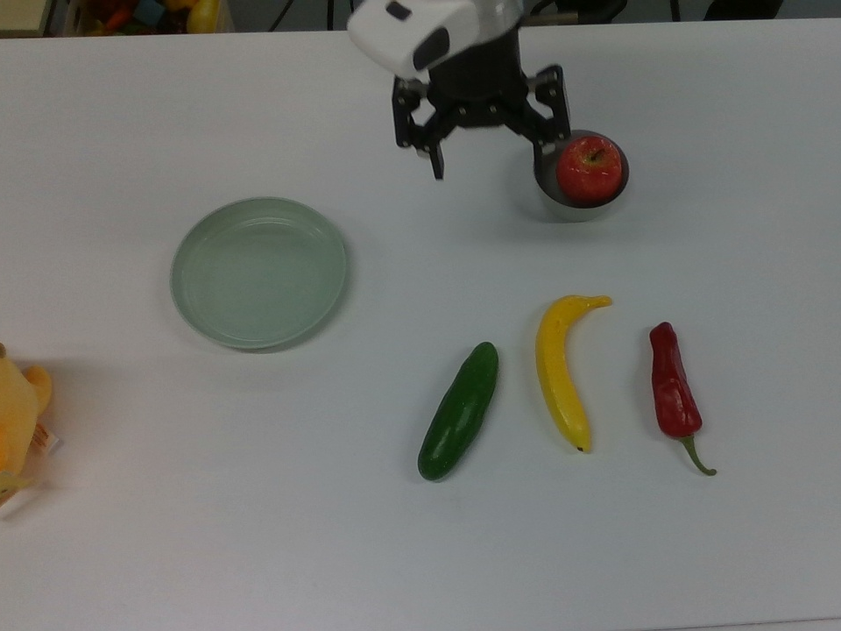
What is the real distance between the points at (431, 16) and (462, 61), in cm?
5.8
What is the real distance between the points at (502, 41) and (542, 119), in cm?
11.6
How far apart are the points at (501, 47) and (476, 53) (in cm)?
2.1
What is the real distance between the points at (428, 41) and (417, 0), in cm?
2.9
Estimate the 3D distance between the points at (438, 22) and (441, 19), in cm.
0.3
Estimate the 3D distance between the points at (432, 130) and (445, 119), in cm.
1.9
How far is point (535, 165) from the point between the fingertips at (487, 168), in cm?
4.8
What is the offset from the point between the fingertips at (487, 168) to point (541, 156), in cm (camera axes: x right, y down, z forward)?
4.9, -0.6, -2.4
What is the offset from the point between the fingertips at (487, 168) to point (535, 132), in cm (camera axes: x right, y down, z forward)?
4.1, -2.0, -5.5
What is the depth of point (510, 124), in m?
0.65
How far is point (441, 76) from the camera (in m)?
0.59
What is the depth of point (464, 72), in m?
0.58
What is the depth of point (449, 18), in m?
0.53
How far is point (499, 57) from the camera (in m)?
0.58
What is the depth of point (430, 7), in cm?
52.4
